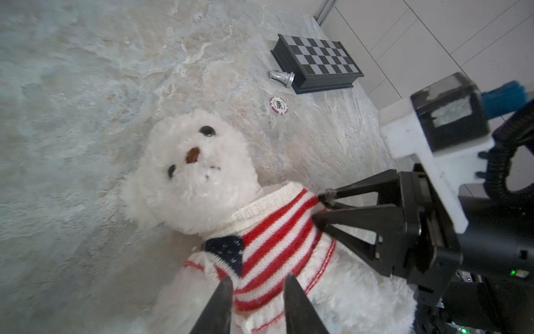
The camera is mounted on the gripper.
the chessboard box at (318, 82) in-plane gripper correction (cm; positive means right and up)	[14.6, 7.8]
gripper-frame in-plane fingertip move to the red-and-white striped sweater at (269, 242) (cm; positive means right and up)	[1.2, -3.7]
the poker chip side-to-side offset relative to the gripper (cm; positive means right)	4.7
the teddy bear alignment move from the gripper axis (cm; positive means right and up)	[-5.4, 1.0]
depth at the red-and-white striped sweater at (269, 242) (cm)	16.8
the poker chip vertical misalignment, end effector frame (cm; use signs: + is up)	4.0
